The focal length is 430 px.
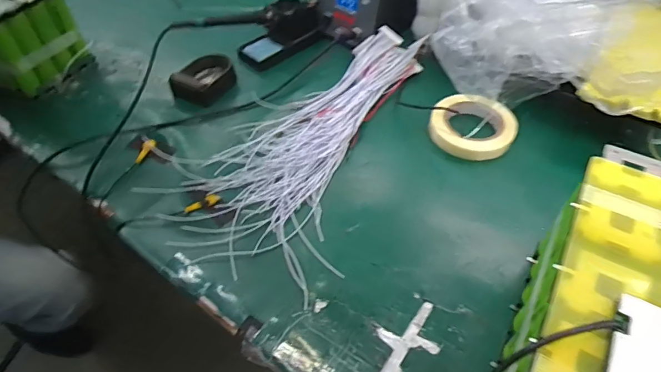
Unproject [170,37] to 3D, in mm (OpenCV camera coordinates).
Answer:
(-236, -219, 637)

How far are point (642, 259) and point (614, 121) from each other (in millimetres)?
340

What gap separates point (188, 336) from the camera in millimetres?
1334

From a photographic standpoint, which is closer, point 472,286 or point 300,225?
point 472,286

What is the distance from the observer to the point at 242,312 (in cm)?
45.6

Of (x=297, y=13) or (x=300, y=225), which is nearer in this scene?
(x=300, y=225)

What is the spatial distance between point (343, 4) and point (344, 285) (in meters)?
0.511

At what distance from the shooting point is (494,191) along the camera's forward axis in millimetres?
579

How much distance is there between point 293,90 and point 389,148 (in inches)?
7.80

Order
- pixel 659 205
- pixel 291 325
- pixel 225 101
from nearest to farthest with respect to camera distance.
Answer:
pixel 659 205
pixel 291 325
pixel 225 101

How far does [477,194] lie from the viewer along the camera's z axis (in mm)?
573

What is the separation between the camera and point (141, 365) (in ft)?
4.063

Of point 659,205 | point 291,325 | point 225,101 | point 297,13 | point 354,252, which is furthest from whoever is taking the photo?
point 297,13

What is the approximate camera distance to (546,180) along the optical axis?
0.585 m

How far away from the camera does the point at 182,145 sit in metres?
0.621

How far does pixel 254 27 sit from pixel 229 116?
0.262m

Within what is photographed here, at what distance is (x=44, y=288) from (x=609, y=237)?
2.680 feet

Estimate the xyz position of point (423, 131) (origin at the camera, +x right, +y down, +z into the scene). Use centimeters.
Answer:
(14.1, -8.2, 65.4)

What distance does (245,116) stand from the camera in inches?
25.85

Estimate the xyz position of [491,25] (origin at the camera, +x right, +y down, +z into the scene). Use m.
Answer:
(0.225, -0.224, 0.604)

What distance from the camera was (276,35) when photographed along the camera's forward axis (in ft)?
2.488

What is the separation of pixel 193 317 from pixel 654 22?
127.7 cm
